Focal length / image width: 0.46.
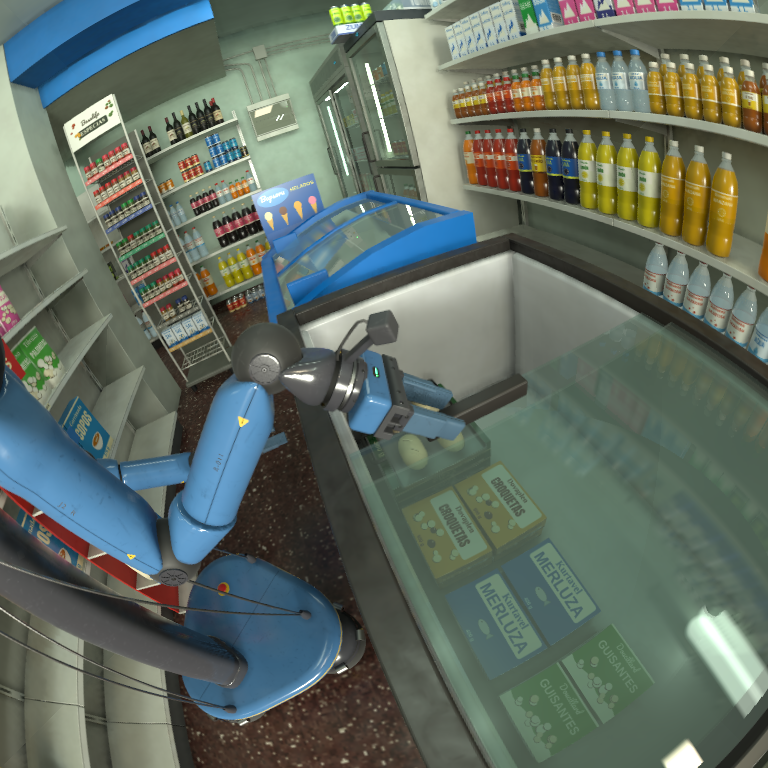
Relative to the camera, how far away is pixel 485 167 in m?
1.56

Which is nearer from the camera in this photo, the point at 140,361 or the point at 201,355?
the point at 140,361

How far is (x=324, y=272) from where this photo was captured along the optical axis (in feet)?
3.09

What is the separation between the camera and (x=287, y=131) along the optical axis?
9.140 ft

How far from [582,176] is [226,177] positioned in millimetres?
3280

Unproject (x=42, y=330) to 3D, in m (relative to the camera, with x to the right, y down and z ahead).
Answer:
(-1.836, -0.288, 1.260)

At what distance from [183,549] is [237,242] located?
10.909 feet

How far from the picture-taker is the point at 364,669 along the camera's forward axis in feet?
2.88

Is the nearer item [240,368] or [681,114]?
[240,368]

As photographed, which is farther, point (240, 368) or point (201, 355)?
point (201, 355)

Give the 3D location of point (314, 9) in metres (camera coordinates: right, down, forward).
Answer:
(-0.688, -3.707, 2.043)

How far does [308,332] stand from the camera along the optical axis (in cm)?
82.2

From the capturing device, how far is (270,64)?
237.4 cm

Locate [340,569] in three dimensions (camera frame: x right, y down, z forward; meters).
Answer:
(-0.161, 0.687, 1.184)

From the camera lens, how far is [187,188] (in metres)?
2.83

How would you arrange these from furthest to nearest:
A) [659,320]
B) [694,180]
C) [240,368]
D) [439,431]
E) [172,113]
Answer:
[172,113]
[694,180]
[659,320]
[439,431]
[240,368]

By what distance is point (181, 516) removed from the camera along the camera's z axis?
1.182ft

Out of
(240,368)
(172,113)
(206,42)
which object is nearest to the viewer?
(240,368)

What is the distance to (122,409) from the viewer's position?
4.738 ft

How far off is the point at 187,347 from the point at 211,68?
2501 mm

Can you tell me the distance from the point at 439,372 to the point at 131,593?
1544 mm

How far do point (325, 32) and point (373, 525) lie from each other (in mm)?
4265

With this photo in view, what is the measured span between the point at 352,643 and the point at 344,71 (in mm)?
3075
